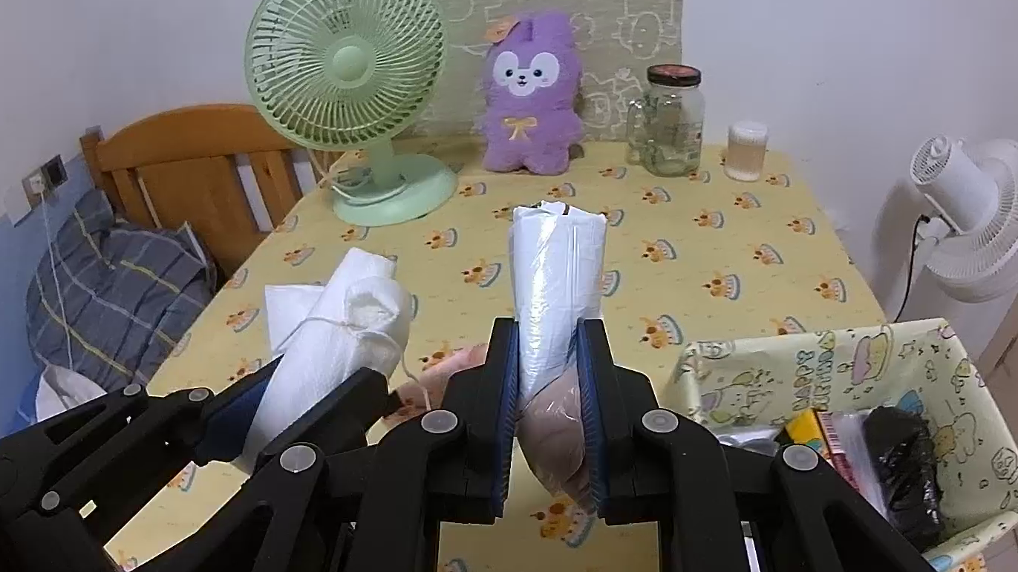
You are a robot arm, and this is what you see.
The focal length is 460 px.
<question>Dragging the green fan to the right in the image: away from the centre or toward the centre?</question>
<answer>toward the centre</answer>
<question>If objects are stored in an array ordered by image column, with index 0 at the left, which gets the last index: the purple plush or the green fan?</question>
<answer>the purple plush</answer>
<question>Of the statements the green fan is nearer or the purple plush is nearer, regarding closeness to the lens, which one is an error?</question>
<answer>the purple plush is nearer</answer>
